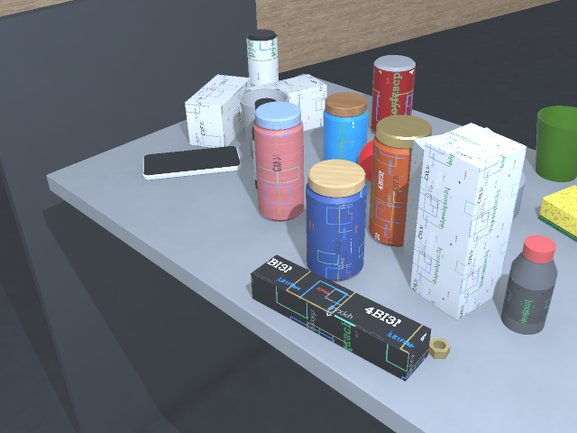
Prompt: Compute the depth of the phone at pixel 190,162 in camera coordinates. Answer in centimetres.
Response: 98.7

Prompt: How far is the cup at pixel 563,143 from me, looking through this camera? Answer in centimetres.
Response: 88.6

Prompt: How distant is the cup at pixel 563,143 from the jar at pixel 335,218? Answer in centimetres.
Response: 39.4

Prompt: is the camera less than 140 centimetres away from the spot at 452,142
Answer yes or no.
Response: yes

